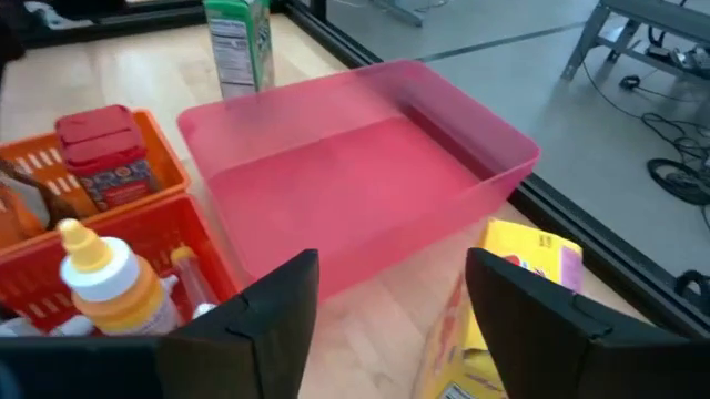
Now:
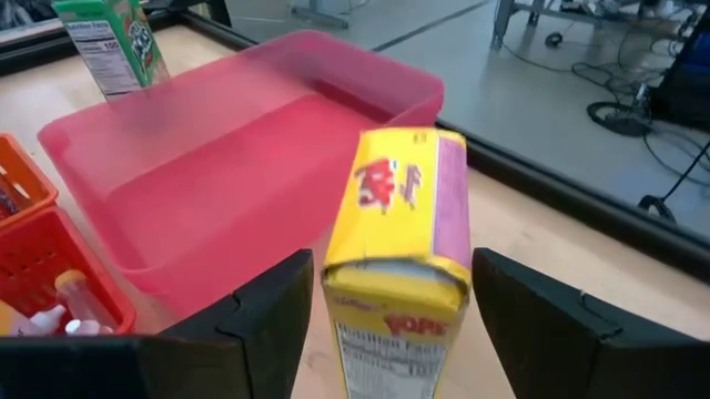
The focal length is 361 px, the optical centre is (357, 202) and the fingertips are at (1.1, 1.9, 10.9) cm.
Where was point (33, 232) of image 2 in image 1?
[168, 212]
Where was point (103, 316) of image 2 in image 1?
[210, 295]
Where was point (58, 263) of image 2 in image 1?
[177, 239]
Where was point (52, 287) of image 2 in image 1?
[169, 258]
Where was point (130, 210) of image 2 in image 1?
[234, 194]
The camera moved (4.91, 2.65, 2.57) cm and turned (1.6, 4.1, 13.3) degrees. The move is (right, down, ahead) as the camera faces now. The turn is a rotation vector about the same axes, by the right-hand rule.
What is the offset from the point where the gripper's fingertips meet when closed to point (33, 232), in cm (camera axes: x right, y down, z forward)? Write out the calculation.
Match in image 1: (168, 212)
Lens distortion: small
Without the rotation = (168, 212) rotated by (-1.6, -4.1, -13.3) degrees = (142, 271)
Parallax in x = 142 - 33 = 109 px
Pixels from centre = 142 - 357 = -215 px
Depth = (focal length * move right - pixels from centre * move ahead) / parallax = (361 * 4.91 - (-215) * 2.57) / 109 = (1772.51 - (-552.55)) / 109 = 2325.06 / 109 = 21.3 cm
Right of the camera: about -19.4 cm
Down from the camera: about 1.8 cm
From the fingertips = (right, down, depth) - fingertips = (-19.4, 1.8, 21.3) - (1.1, 1.9, 10.9) = (-20.5, -0.1, 10.4) cm
Between the fingers? no
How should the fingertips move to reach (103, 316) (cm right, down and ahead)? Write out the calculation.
Match in image 1: (210, 295)
Lens distortion: small
Without the rotation = (210, 295) rotated by (-1.6, -4.1, -13.3) degrees = (206, 345)
Parallax in x = 206 - 103 = 103 px
Pixels from centre = 206 - 357 = -151 px
Depth = (focal length * move right - pixels from centre * move ahead) / parallax = (361 * 4.91 - (-151) * 2.57) / 103 = (1772.51 - (-388.07)) / 103 = 2160.58 / 103 = 21.0 cm
Right of the camera: about -15.0 cm
Down from the camera: about 6.7 cm
From the fingertips = (right, down, depth) - fingertips = (-15.0, 6.7, 21.0) - (1.1, 1.9, 10.9) = (-16.1, 4.8, 10.1) cm
Between the fingers? no
